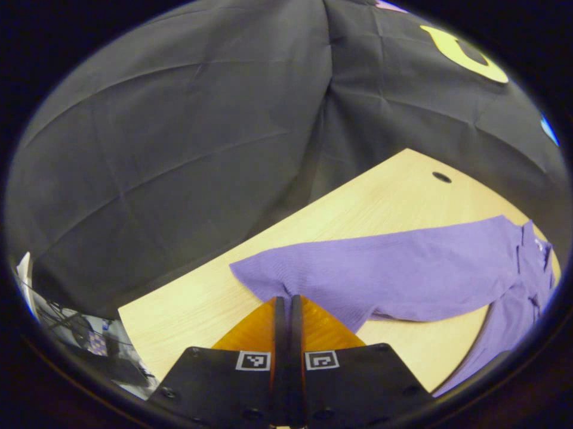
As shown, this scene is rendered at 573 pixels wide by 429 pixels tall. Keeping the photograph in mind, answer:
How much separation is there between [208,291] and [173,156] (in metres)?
0.556

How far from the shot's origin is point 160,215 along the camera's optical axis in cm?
58.0

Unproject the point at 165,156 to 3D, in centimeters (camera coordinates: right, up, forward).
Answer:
(-39.3, 21.6, 50.1)

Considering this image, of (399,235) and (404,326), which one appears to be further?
(399,235)

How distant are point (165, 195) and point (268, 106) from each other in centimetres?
53.3

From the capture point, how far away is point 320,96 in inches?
28.69

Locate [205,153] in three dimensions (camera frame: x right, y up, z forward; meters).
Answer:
(-0.279, 0.241, 0.587)

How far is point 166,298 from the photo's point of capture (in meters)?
0.146

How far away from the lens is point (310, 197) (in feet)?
3.389

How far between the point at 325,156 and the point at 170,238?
860 millimetres

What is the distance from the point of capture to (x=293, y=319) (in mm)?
102

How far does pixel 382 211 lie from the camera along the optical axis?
25.2 centimetres

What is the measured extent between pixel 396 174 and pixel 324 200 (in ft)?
0.708

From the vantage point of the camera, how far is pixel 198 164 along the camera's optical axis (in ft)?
1.933

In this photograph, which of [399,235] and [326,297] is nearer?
[326,297]

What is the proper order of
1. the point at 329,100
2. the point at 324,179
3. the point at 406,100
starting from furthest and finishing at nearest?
the point at 324,179
the point at 329,100
the point at 406,100

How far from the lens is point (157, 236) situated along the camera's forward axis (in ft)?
1.973
